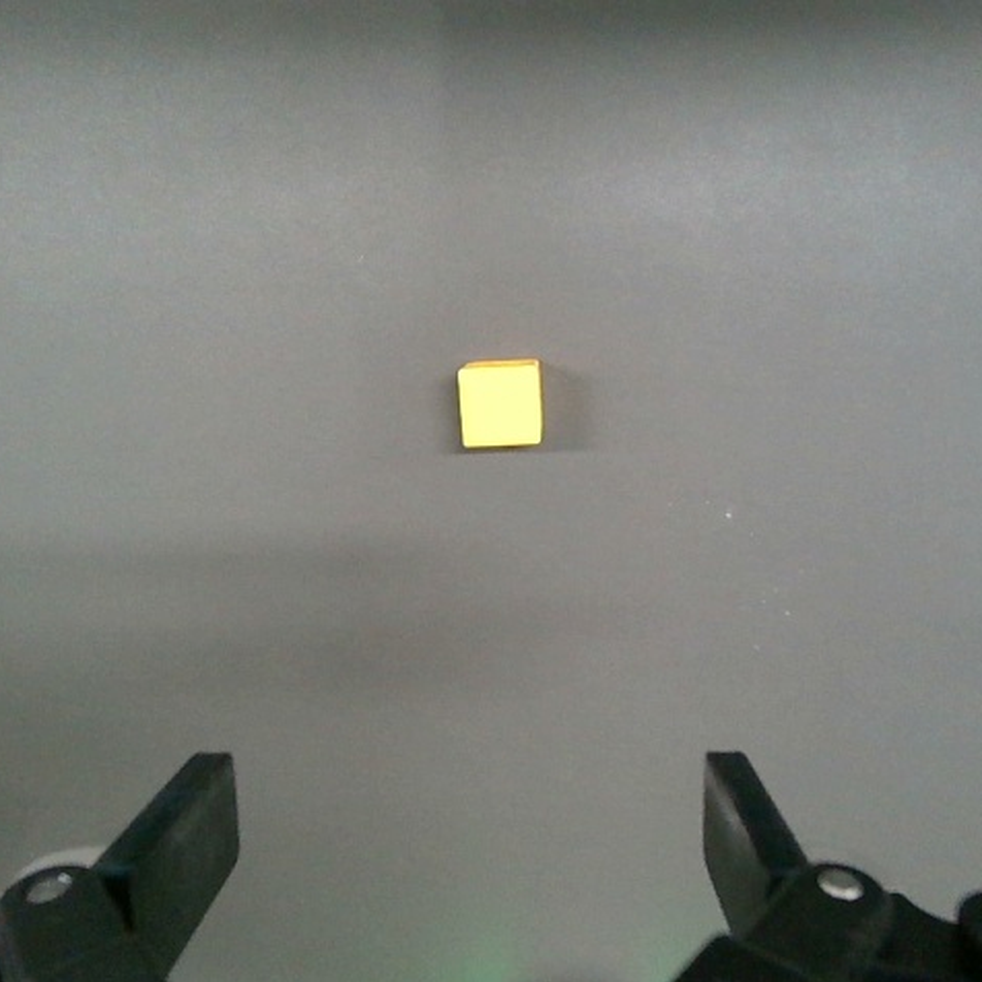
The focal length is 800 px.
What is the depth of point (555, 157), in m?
0.518
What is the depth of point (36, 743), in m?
0.640
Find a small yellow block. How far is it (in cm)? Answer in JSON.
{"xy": [498, 390], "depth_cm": 50.7}
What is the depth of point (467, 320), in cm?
54.5
